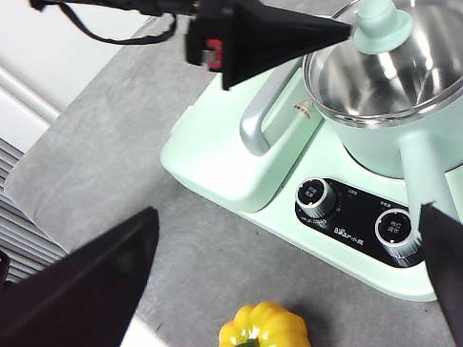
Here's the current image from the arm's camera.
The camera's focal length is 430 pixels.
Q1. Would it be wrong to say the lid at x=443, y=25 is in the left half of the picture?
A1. yes

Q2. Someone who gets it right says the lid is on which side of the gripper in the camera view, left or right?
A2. right

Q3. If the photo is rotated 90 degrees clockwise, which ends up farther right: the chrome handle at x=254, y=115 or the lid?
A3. the lid

